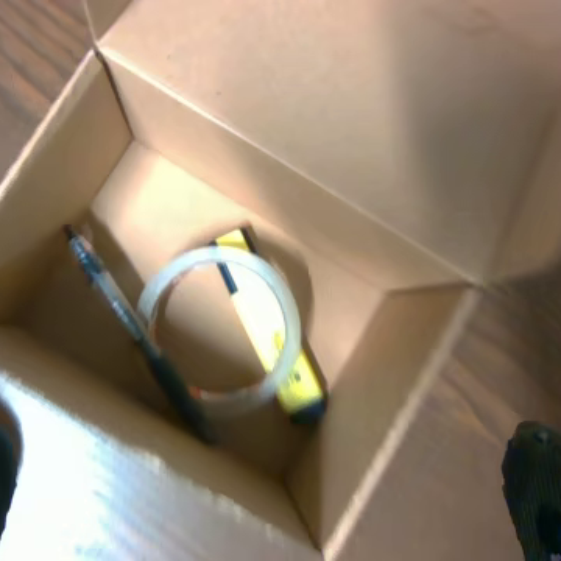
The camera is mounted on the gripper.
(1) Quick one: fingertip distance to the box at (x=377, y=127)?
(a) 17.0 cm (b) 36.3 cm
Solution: (a)
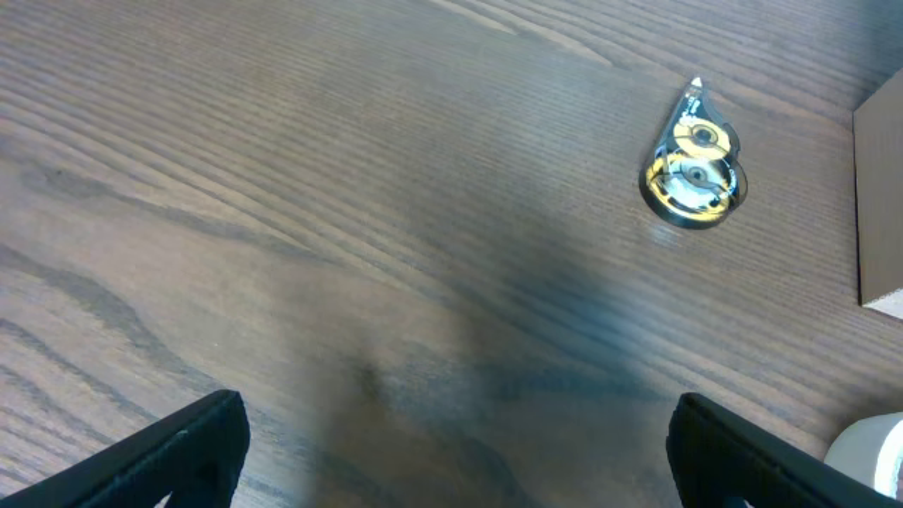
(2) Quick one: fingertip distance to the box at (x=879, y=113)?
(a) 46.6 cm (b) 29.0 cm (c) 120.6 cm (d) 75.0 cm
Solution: (b)
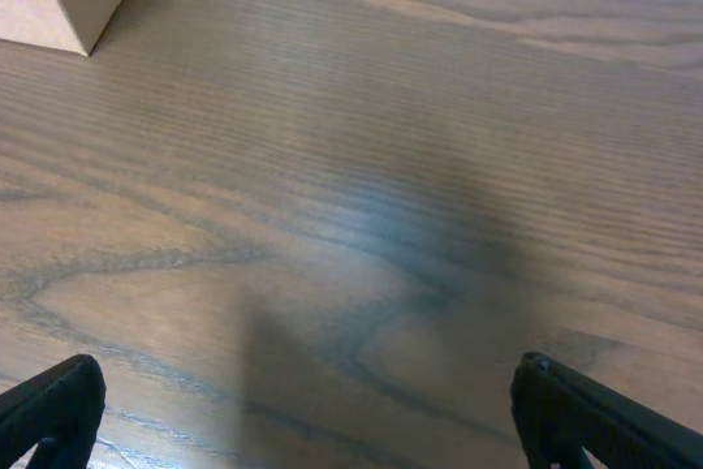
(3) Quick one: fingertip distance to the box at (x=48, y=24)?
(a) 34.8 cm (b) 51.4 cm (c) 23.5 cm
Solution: (c)
